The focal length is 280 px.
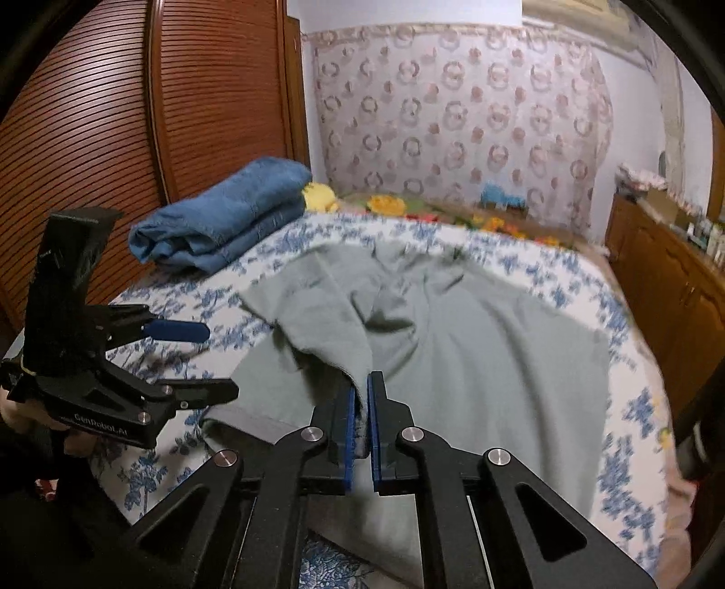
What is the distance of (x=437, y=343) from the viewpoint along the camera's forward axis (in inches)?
8.07

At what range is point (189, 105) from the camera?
614mm

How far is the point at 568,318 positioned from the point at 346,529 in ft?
0.832

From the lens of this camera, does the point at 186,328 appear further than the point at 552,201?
No

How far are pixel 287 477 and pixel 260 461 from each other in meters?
0.012

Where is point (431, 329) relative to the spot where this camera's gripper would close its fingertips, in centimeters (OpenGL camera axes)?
(5.6, 2.3, -8.8)

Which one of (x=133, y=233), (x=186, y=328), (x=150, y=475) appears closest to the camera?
(x=150, y=475)

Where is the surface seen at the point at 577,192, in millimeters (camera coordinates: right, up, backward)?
(1494, 822, -1387)

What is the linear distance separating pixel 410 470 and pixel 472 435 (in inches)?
3.80

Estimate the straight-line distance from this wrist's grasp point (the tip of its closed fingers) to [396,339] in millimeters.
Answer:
86

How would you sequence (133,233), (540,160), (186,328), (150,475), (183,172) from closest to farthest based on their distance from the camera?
(150,475) < (186,328) < (133,233) < (183,172) < (540,160)

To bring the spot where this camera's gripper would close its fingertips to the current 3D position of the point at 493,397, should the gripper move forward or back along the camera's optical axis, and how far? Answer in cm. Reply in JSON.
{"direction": "forward", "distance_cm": 3.3}

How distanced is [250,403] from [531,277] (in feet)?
1.019

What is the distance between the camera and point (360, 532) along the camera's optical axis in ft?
0.351

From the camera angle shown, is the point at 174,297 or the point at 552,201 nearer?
the point at 174,297

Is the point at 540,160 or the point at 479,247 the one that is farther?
the point at 540,160

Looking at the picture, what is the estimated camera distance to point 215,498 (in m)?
0.051

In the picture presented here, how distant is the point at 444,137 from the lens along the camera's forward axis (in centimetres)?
163.3

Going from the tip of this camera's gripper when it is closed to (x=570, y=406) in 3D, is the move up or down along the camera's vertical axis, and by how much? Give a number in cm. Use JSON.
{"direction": "down", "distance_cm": 2.7}

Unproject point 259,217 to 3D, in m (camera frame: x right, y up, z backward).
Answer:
(-0.142, 0.137, -0.380)

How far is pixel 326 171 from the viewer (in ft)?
7.027

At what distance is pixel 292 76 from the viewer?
3.205 ft

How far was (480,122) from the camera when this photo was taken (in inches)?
57.79

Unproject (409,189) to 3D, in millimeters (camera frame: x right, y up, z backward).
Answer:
(381, 918, -1962)

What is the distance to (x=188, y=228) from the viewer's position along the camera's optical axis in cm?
30.9

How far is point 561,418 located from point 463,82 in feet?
6.826

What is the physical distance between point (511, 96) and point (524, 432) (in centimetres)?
207.4
